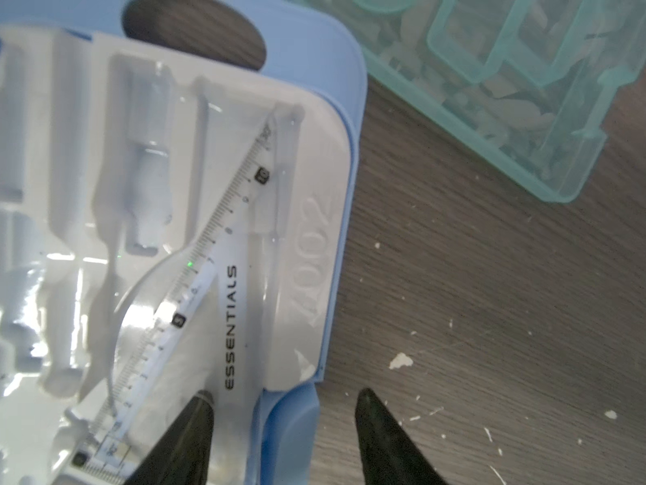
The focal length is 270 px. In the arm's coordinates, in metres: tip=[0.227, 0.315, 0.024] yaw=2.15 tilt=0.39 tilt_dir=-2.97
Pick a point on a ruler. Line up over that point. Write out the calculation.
Ruler: at (100, 455)
Going straight down, the gripper lands at: (296, 400)
Offset right in the image ≈ -0.061 m
Offset up in the image ≈ -0.007 m
Image right, in the arm's axes = (cos(yaw), sin(yaw)) = (cos(2.15), sin(2.15)) = (-0.547, 0.837)
Image up, in the arm's axes = (-sin(yaw), cos(yaw)) = (-0.837, -0.547)
Move = offset right × image right + offset up × image up = -0.061 × (-0.547, 0.837) + (-0.007) × (-0.837, -0.547) = (0.039, -0.047) m
Target = tip + move = (0.227, 0.315) + (0.039, -0.047) = (0.266, 0.268) m
Distance to move = √(0.039² + (-0.047)²) = 0.061 m
Lined up before the move (within 0.02 m)? 0.061 ≥ 0.02, so no
